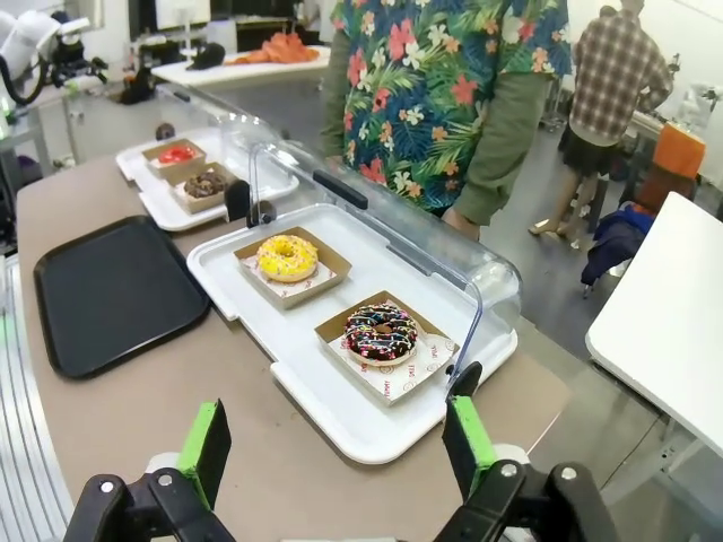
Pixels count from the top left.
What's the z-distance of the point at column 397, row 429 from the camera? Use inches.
17.1 inches
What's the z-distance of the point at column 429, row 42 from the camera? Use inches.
23.7 inches
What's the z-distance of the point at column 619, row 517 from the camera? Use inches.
38.7 inches
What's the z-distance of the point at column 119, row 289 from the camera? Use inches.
22.9 inches
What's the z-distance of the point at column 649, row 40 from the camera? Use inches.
44.3 inches
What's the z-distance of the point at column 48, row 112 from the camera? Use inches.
136.5 inches
